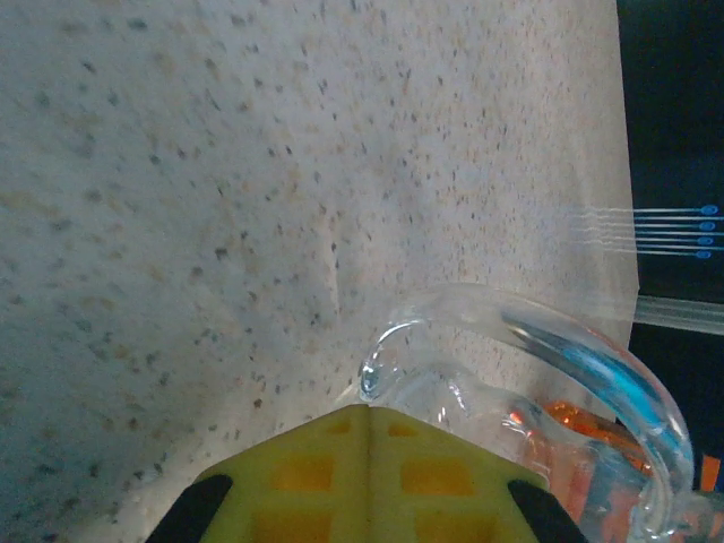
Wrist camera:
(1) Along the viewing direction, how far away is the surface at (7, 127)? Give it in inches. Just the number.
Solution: 2.5
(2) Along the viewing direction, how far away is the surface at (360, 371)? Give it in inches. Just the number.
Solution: 5.5
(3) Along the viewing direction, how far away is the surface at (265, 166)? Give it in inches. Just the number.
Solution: 4.0
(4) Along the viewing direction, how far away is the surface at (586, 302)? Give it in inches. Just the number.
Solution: 16.3
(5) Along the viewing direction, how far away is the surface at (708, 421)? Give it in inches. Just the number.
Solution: 27.4
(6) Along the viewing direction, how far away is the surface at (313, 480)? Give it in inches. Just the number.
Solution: 2.8
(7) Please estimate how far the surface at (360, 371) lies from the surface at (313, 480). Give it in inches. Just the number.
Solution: 2.7
